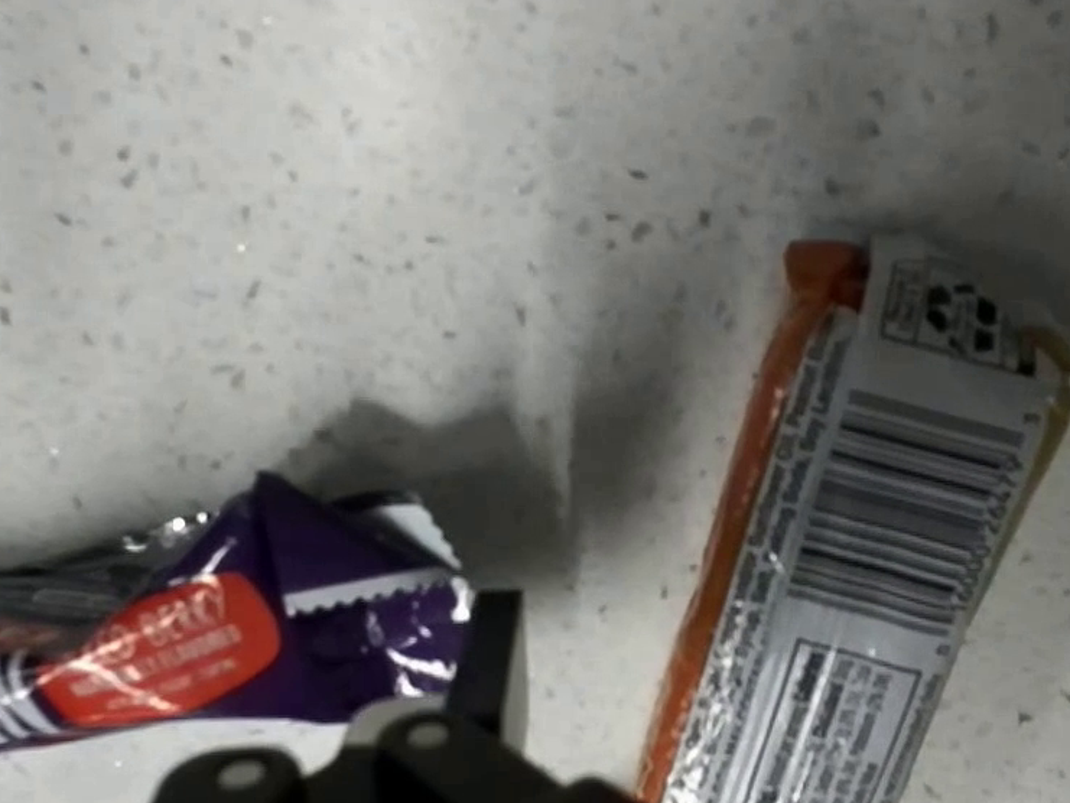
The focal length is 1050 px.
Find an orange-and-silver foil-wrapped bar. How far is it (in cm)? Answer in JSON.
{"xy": [862, 563], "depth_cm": 15.2}
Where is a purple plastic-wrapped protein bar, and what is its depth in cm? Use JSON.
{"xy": [111, 663], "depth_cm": 15.8}
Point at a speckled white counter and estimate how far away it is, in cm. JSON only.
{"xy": [257, 159], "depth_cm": 16.6}
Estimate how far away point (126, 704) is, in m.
0.161
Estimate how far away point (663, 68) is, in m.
0.157
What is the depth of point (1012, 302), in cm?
15.5
